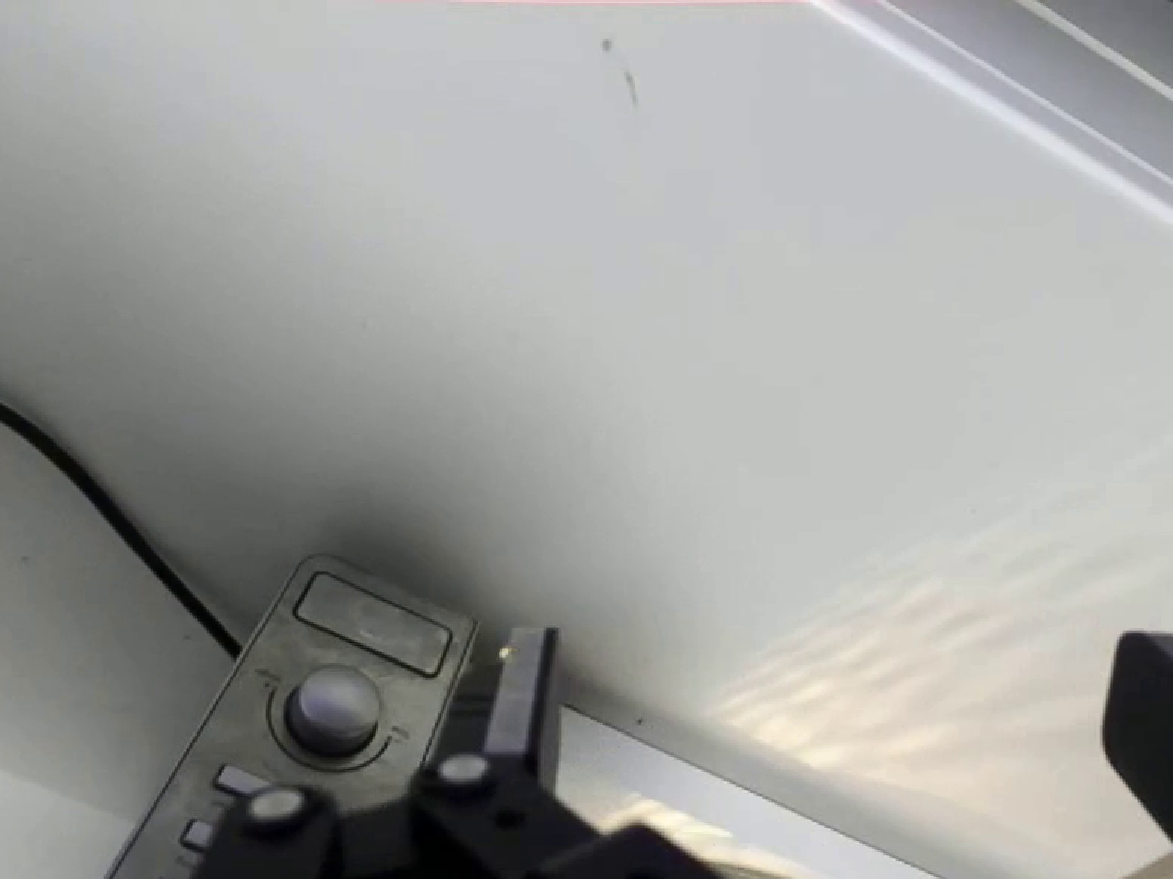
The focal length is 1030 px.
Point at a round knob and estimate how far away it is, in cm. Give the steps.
Position in the image: (334, 697)
Endpoints: (301, 745), (367, 679)
Size in pixels = √((367 − 301)² + (745 − 679)²) = 93 px
Physical size ≈ 3.2 cm
Depth = focal length × physical size ÷ size in pixels = 1030 × 3.2 ÷ 93 = 35.4 cm
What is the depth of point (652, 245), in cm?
33.6
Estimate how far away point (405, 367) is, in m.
0.381
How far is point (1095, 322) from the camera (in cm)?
33.0
